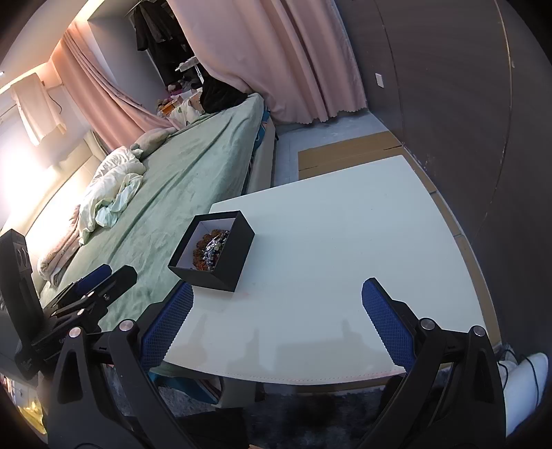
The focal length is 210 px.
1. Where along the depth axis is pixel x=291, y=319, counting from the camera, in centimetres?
24.8 centimetres.
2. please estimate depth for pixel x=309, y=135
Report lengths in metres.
1.589 metres.
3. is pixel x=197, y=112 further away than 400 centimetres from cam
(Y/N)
N.
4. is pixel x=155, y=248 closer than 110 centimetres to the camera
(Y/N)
Y.
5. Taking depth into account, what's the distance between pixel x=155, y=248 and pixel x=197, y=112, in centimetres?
163.4 centimetres.
